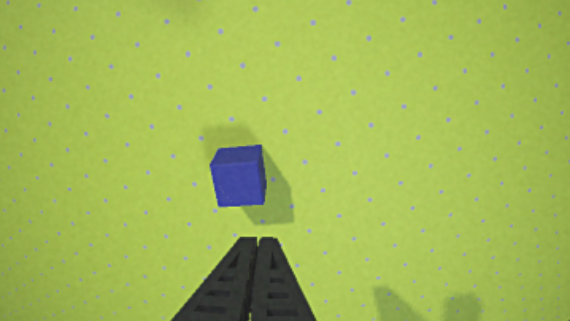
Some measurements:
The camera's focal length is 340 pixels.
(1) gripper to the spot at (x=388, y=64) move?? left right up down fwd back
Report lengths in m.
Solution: right 0.071m, up 0.042m and forward 0.121m
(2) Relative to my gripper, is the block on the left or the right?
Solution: left
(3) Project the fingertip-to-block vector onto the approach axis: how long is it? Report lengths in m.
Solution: approximately 0.090m
